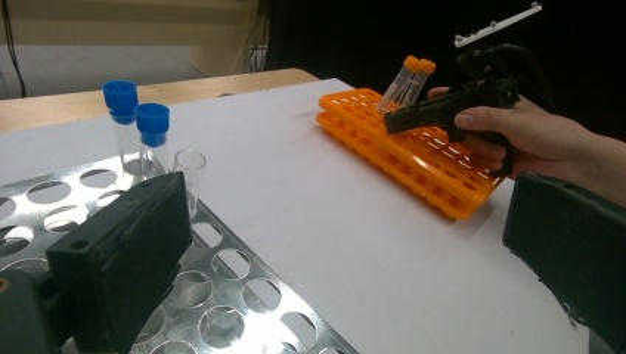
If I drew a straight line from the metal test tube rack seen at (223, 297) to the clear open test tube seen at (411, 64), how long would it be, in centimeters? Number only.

35.6

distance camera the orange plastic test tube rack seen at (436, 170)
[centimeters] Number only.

36.0

